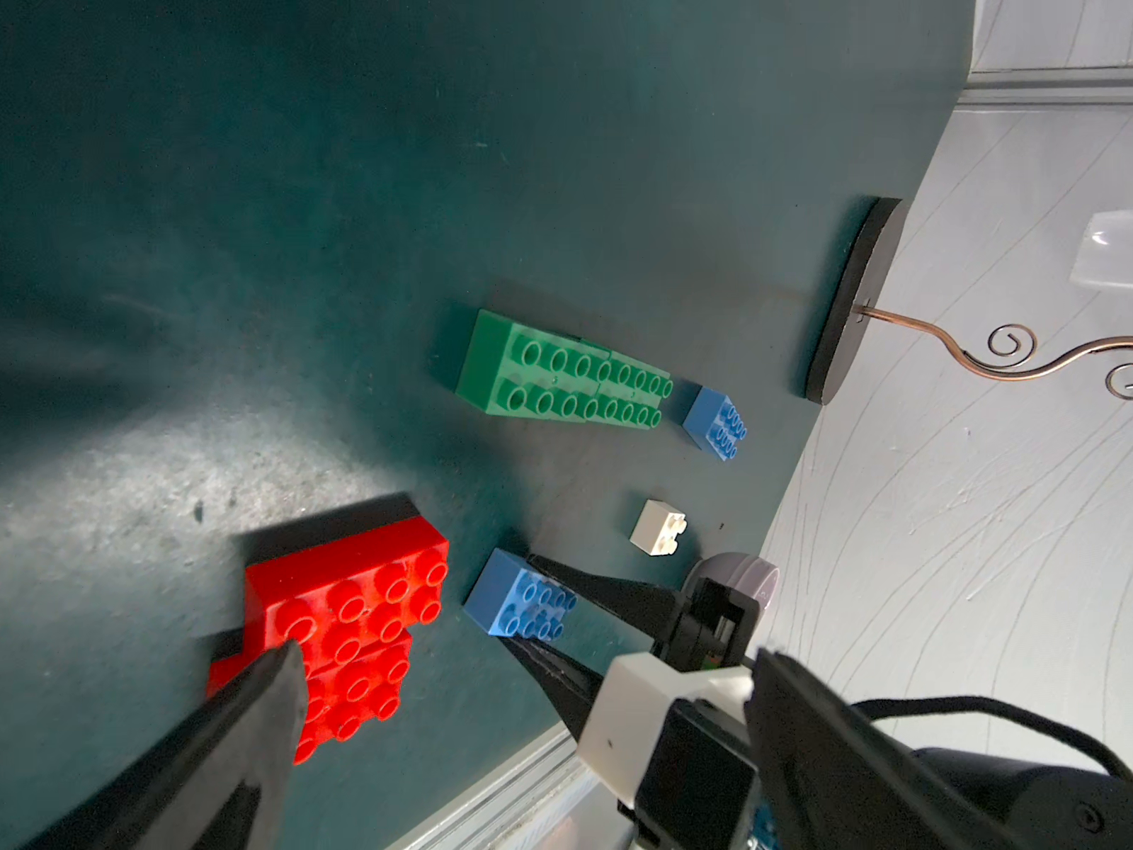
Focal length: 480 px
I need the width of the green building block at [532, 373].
Roughly 3.0 cm.
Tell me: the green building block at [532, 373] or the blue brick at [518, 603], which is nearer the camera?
The green building block.
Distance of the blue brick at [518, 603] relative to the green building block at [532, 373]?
Roughly 11.3 cm.
